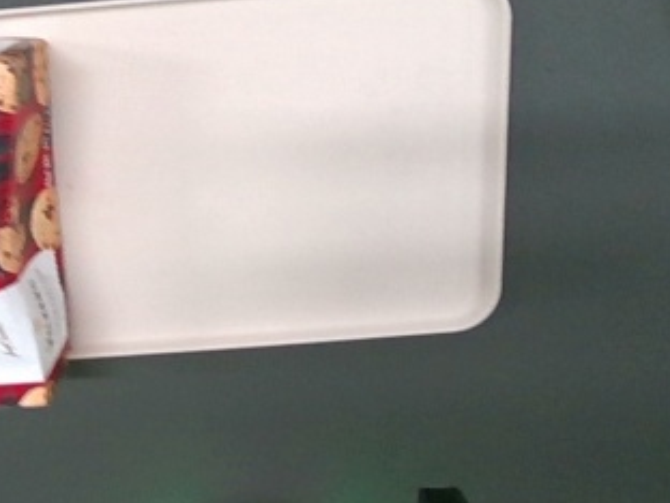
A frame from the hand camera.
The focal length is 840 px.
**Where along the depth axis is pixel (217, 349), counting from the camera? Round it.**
about 64 cm

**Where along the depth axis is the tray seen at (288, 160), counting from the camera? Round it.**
about 59 cm

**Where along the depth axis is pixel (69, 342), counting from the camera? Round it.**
about 61 cm

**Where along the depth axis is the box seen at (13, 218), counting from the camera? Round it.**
about 49 cm

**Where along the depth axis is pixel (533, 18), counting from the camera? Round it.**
about 58 cm

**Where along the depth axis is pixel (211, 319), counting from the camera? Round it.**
about 63 cm

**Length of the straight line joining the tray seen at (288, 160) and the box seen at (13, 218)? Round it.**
about 20 cm

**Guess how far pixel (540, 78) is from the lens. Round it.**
about 60 cm

